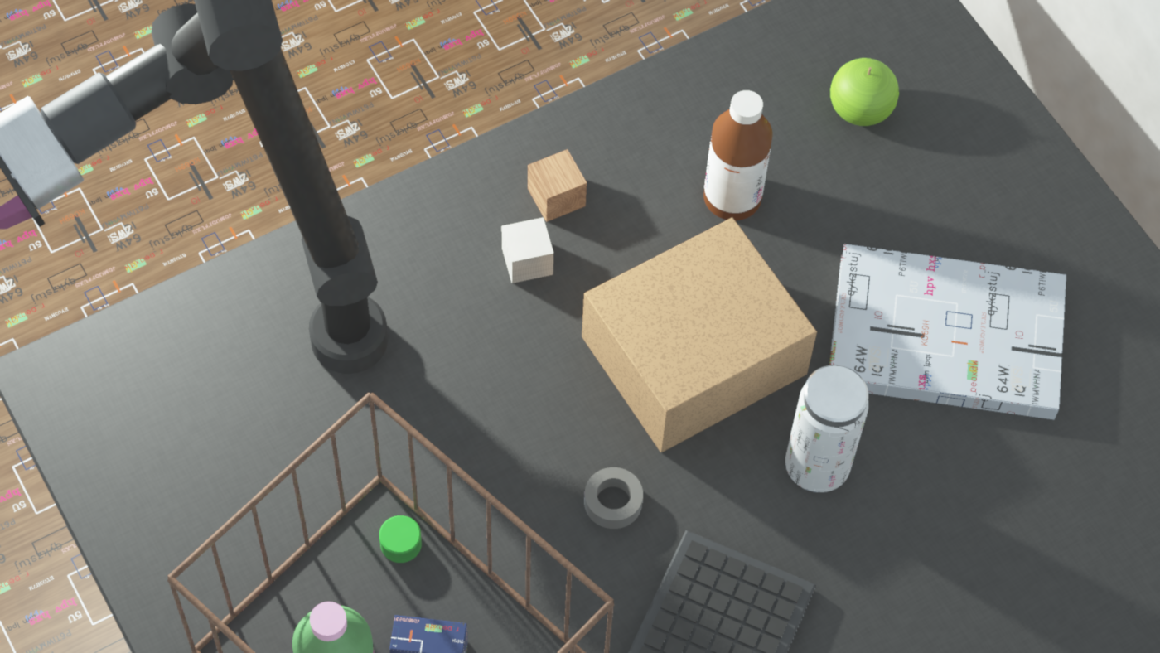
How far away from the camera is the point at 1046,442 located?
7.301 feet

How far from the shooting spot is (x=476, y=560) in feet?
7.03

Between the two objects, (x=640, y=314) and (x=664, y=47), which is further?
(x=664, y=47)

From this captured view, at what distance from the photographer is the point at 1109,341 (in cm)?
228.1

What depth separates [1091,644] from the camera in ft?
6.98

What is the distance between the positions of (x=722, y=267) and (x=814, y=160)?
225 mm

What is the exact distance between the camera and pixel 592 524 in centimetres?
217.2

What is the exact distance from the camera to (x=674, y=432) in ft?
7.17

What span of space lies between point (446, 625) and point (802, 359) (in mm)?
430

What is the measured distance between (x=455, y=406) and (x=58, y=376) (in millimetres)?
382

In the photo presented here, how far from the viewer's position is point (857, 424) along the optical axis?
6.829ft

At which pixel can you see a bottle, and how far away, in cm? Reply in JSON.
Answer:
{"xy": [738, 158], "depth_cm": 223.8}

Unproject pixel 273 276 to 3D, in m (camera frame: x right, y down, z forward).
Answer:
(-0.302, -0.049, 2.292)

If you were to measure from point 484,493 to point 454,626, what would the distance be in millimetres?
150

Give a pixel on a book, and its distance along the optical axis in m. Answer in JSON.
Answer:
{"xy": [950, 331], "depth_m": 2.257}

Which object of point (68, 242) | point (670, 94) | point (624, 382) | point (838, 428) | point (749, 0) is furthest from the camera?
point (749, 0)

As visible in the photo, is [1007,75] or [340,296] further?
[1007,75]

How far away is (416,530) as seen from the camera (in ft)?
7.02

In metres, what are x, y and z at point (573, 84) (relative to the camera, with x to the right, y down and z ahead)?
(-0.009, -0.370, 3.553)
